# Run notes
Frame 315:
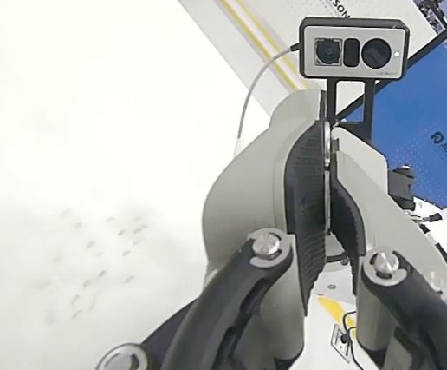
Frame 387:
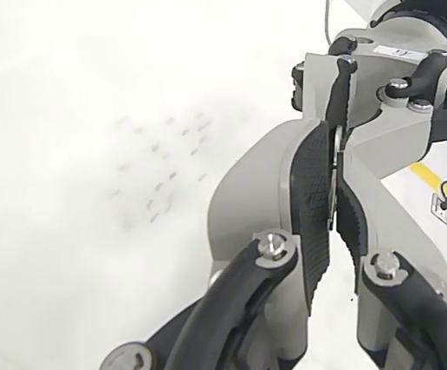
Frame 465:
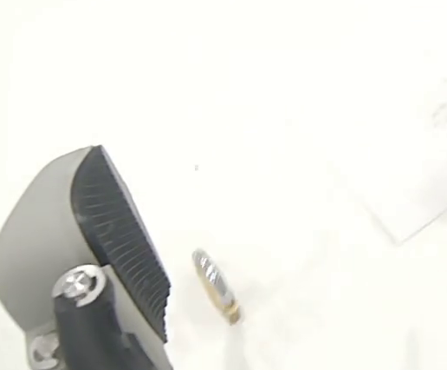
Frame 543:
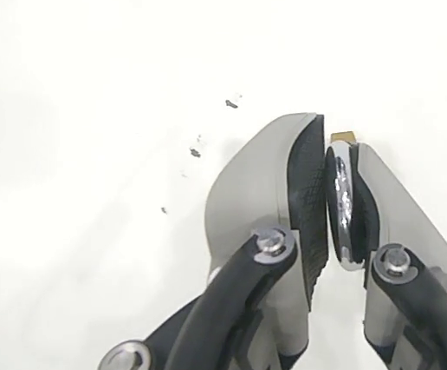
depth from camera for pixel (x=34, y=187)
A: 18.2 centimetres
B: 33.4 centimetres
A: 18.2 centimetres
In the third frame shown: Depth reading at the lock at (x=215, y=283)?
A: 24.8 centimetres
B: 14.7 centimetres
A: 24.8 centimetres
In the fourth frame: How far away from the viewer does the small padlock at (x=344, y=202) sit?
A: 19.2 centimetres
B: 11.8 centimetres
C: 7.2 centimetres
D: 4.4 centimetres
B: 11.8 centimetres
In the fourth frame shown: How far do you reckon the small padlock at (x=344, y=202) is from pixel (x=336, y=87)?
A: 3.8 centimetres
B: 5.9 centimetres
B: 5.9 centimetres
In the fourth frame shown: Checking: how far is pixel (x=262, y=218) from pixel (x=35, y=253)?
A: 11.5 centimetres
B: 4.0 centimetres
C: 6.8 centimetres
A: 11.5 centimetres
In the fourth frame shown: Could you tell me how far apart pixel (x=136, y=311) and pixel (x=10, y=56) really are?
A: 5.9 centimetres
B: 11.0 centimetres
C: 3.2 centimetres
B: 11.0 centimetres
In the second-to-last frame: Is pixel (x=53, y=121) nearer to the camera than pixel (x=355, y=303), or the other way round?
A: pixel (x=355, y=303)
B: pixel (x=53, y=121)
A: pixel (x=355, y=303)
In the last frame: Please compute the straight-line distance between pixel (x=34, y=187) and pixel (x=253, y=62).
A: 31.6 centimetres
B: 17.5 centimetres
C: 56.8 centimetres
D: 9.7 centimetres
D: 9.7 centimetres
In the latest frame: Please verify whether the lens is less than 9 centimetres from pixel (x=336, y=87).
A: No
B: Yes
A: No
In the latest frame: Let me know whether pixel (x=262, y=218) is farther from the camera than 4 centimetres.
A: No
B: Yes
B: Yes
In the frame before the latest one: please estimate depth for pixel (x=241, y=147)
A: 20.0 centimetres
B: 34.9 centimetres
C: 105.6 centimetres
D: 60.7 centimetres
B: 34.9 centimetres
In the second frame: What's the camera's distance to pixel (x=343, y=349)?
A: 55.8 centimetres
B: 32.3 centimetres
B: 32.3 centimetres
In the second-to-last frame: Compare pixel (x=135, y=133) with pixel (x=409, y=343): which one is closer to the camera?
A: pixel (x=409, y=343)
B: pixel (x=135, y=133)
A: pixel (x=409, y=343)
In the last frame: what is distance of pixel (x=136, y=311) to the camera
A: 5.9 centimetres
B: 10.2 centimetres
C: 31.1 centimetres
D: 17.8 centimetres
D: 17.8 centimetres
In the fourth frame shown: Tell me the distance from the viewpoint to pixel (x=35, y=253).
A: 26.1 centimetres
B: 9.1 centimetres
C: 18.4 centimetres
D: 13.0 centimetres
C: 18.4 centimetres
